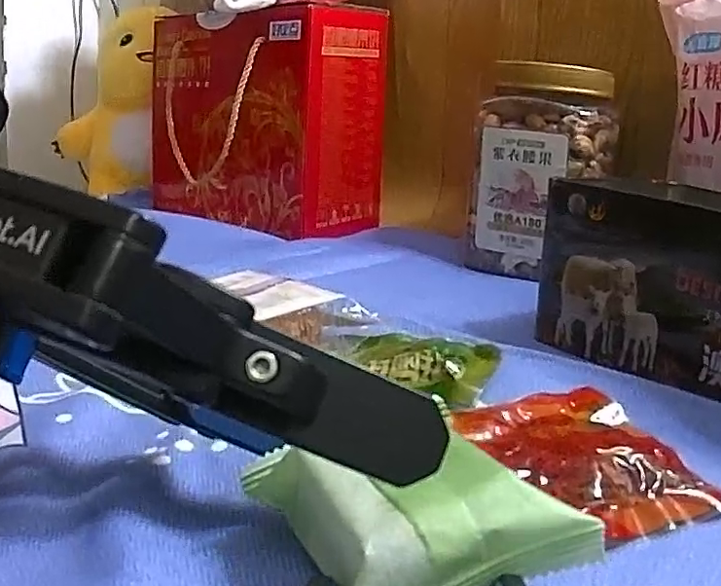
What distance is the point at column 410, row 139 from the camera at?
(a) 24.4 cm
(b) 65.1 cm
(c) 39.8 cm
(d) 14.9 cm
(b) 65.1 cm
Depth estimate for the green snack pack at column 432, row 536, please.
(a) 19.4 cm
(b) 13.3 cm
(b) 13.3 cm
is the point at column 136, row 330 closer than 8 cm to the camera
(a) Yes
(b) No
(b) No
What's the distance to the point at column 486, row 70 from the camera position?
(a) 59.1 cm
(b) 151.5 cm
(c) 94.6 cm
(a) 59.1 cm
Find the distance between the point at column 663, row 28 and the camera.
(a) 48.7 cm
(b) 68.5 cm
(a) 48.7 cm
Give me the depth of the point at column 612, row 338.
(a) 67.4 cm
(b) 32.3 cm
(b) 32.3 cm
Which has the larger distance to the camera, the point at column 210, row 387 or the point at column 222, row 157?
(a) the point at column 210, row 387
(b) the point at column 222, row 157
(b) the point at column 222, row 157
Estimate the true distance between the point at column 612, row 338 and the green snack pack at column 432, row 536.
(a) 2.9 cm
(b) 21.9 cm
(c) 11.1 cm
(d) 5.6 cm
(b) 21.9 cm
